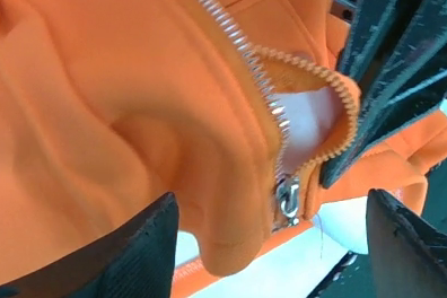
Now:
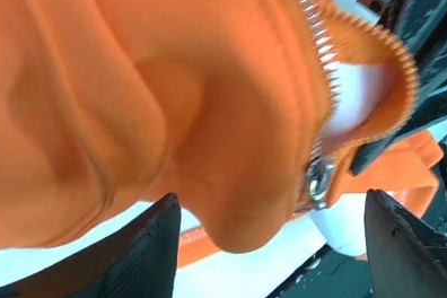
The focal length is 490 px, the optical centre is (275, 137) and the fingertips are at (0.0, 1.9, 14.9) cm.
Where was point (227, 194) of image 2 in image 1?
[216, 223]
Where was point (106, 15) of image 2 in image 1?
[77, 87]
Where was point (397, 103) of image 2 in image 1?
[344, 125]
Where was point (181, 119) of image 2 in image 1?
[164, 162]
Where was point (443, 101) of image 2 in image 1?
[417, 100]
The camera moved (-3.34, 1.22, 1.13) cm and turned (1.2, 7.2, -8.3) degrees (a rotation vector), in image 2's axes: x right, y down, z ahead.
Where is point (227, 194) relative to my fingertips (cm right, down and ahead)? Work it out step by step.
Match in image 1: (216, 223)
Lens distortion: small
With the camera's turn undone = (216, 223) rotated by (-1.2, -7.2, 8.3) degrees = (139, 222)
Shift in x = 139 - 227 = -88 px
Pixels from centre = 139 - 275 = -136 px
Depth = (focal length * move right - pixels from centre * move ahead) / shift = (490 * (-3.34) - (-136) * 1.13) / (-88) = (-1636.6 - (-153.68)) / (-88) = -1482.92 / (-88) = 16.9 cm
Right of the camera = (x - centre x) * depth / focal length = (227 - 275) * 16.9 / 490 = -1.7 cm
Down from the camera = (y - centre y) * depth / focal length = (194 - 137) * 16.9 / 490 = 2.0 cm
From the fingertips = (right, down, depth) - fingertips = (-1.7, 2.0, 16.9) - (0.0, 1.9, 14.9) = (-1.7, 0.1, 2.0) cm
Would the fingertips close on that exact spot? maybe
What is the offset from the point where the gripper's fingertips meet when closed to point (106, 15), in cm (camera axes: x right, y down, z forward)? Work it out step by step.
Match in image 1: (77, 87)
Lens distortion: small
With the camera's turn undone = (77, 87) rotated by (-1.2, -7.2, 8.3) degrees = (11, 60)
Shift in x = 11 - 106 = -95 px
Pixels from centre = 11 - 275 = -264 px
Depth = (focal length * move right - pixels from centre * move ahead) / shift = (490 * (-3.34) - (-264) * 1.13) / (-95) = (-1636.6 - (-298.32)) / (-95) = -1338.28 / (-95) = 14.1 cm
Right of the camera = (x - centre x) * depth / focal length = (106 - 275) * 14.1 / 490 = -4.9 cm
Down from the camera = (y - centre y) * depth / focal length = (15 - 137) * 14.1 / 490 = -3.5 cm
From the fingertips = (right, down, depth) - fingertips = (-4.9, -3.5, 14.1) - (0.0, 1.9, 14.9) = (-4.9, -5.4, -0.8) cm
Would the fingertips close on that exact spot? no
